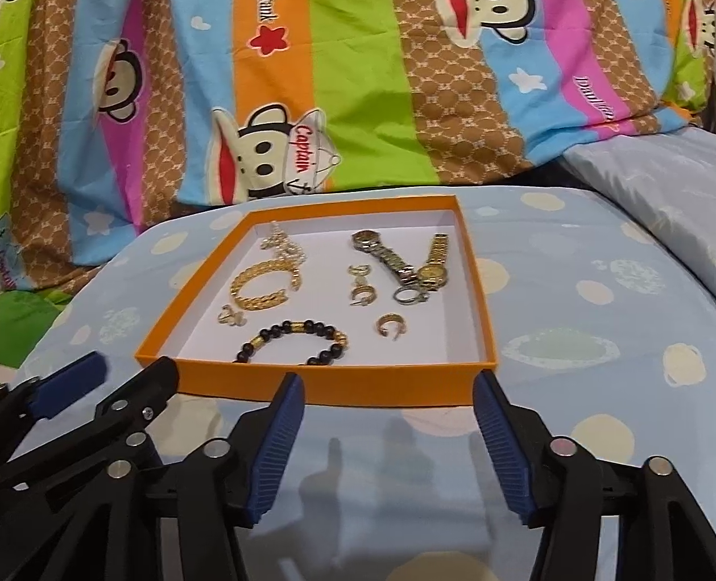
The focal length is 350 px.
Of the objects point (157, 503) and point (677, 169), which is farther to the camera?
point (677, 169)

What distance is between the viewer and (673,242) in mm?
224

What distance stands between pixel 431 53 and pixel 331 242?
0.399 metres

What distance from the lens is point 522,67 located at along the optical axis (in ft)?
1.520

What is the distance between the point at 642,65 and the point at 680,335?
2.192ft

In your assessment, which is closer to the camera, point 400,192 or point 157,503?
point 157,503

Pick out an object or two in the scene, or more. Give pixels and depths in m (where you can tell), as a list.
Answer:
- black bead bracelet (294, 345)
- orange tray (330, 384): 0.168 m
- gold bangle (260, 284)

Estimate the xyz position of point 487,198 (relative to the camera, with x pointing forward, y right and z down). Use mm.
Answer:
(367, 143, -104)

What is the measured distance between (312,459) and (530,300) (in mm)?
171

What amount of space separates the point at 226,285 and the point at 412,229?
0.177 m

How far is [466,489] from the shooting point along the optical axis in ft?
0.426

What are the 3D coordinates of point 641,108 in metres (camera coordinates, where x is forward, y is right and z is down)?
(0.426, 0.513, -0.344)

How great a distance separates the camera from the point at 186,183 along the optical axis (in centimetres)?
52.3

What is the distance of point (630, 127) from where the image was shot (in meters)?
0.424

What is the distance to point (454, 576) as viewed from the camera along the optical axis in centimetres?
9.9

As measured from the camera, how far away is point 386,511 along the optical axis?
0.421 feet

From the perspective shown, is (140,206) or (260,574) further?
(140,206)

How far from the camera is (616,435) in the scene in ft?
0.419
